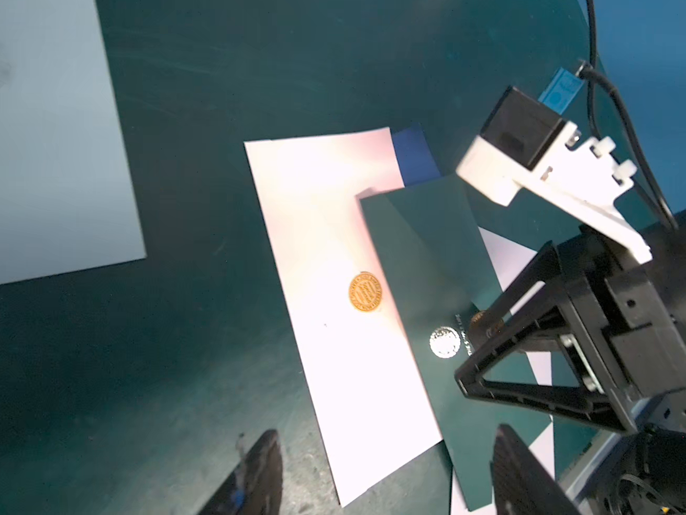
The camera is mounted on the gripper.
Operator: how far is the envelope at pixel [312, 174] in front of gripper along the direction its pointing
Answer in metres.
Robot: Around 0.172 m.
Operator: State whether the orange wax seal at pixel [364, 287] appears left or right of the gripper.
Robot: Left.
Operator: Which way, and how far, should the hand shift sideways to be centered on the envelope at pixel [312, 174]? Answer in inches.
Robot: Left 2.0 in.
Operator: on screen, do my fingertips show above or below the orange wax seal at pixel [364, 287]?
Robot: Below.
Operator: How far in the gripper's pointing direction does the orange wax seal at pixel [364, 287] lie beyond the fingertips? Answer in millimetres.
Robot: Around 140 mm.
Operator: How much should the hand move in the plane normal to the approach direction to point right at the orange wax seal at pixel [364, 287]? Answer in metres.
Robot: Left 0.016 m, down 0.054 m.
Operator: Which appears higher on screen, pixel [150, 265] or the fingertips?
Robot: Pixel [150, 265].
